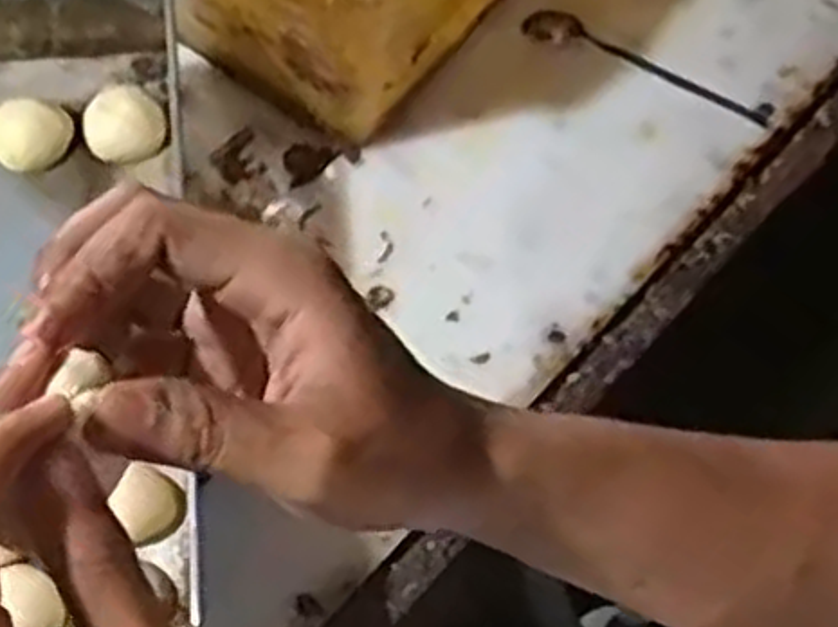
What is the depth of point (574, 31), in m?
0.827
